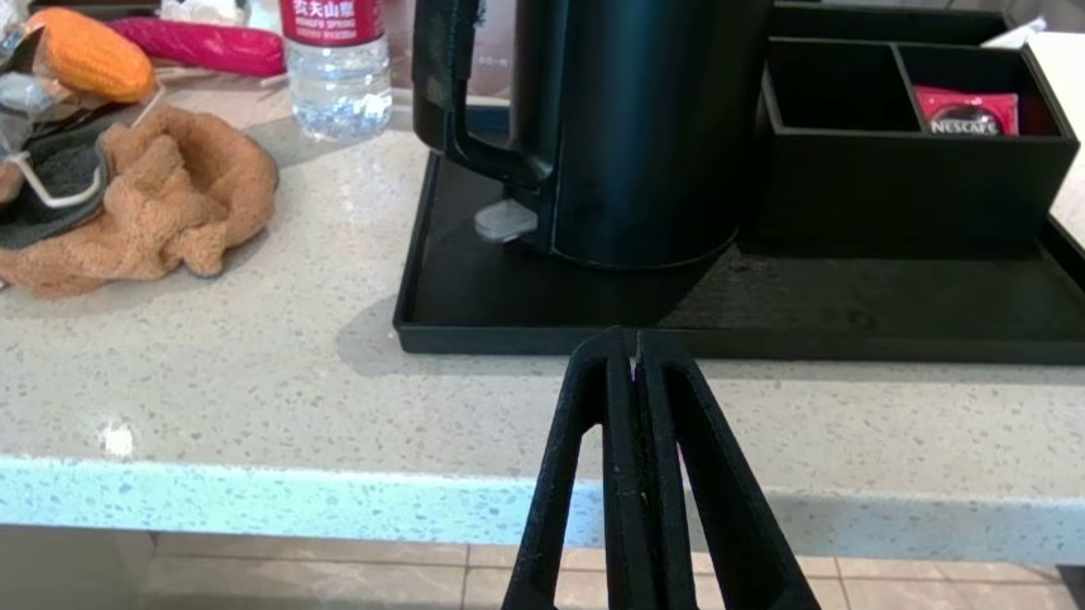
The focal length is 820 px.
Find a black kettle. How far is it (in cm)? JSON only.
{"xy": [617, 166], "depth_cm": 40.7}
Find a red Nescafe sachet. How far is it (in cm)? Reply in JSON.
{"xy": [955, 112], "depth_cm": 49.3}
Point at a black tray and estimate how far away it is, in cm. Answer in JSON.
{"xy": [865, 301], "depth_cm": 43.5}
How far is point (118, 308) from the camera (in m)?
0.412
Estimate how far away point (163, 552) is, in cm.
137.5
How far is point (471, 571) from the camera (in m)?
1.384
